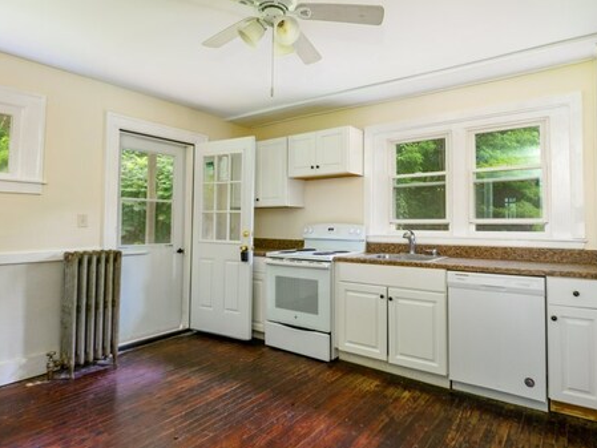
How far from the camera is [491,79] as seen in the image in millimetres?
2815

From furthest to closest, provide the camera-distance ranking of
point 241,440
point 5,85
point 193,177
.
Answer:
point 193,177 → point 5,85 → point 241,440

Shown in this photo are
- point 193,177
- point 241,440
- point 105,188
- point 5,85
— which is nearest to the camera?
point 241,440

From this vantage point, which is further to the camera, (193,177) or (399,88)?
(193,177)

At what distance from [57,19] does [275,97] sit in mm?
1778

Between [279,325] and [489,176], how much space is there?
92.2 inches

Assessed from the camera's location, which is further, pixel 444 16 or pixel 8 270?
pixel 8 270

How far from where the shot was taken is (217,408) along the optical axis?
2.38m

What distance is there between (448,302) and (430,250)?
749mm

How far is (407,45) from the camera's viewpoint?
244 cm

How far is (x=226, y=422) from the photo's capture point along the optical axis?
2220 millimetres

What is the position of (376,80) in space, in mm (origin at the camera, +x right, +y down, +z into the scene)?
(707, -1270, 3059)

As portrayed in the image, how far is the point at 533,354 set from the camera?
6.93ft

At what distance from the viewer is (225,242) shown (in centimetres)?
384

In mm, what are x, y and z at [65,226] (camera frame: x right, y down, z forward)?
(-1905, 18, 3192)

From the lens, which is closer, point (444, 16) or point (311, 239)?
point (444, 16)

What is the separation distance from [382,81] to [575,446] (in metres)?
2.88

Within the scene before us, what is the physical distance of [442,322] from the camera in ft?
8.16

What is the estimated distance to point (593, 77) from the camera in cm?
239

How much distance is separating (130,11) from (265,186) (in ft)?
7.02

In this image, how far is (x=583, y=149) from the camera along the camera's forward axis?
242 cm

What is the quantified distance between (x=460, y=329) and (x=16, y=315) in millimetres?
3288

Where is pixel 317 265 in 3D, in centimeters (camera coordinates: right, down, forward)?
(18, 36, 316)
